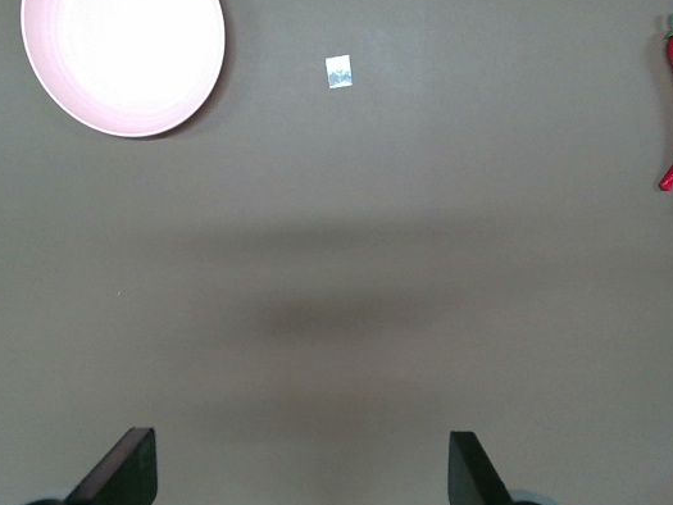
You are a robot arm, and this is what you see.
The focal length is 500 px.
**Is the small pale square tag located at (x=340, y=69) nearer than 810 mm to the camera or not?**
yep

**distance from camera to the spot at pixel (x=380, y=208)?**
~543 mm

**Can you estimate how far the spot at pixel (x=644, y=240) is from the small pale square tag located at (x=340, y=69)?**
~383 mm

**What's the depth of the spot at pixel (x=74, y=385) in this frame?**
~596 mm

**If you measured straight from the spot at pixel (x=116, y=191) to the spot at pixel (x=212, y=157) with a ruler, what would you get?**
~114 mm

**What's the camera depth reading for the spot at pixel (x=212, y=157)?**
~531 mm

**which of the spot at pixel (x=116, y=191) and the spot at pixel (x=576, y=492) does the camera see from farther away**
the spot at pixel (x=576, y=492)

